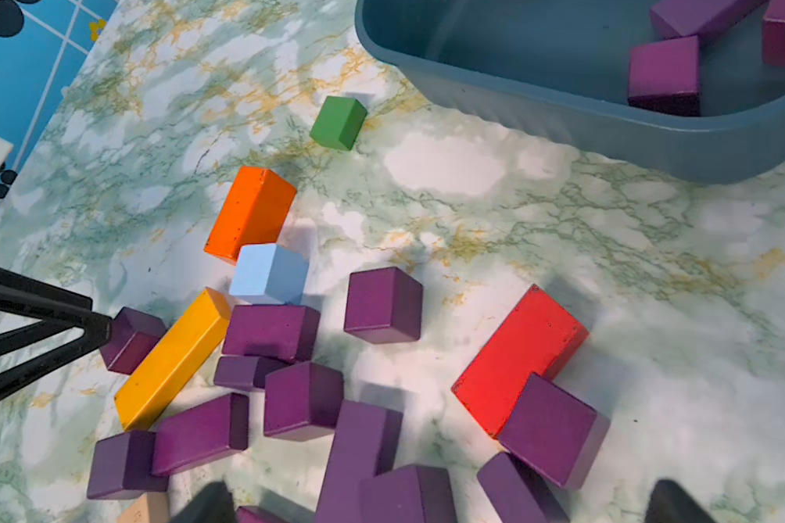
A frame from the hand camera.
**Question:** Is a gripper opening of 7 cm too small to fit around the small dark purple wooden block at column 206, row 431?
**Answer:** No.

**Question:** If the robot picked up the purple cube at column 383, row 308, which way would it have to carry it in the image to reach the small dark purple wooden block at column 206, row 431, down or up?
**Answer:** Down.

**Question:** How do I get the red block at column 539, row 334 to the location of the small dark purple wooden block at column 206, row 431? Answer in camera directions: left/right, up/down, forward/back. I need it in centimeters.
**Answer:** 17.3 cm left, 6.5 cm down, 6.2 cm forward.

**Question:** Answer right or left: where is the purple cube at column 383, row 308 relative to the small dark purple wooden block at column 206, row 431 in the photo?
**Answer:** Right.

